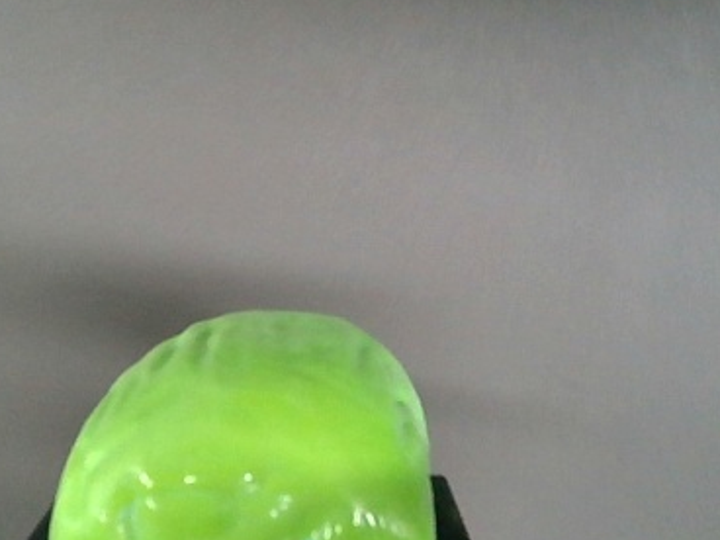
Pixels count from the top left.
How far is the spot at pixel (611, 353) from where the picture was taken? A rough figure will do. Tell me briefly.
34 centimetres or so.
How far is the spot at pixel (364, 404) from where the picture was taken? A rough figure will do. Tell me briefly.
12 centimetres or so.
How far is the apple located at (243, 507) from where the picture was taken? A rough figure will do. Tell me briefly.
11 centimetres or so.
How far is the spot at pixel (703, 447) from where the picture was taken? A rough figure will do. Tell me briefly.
35 centimetres or so.
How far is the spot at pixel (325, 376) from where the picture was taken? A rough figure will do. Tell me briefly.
12 centimetres or so.
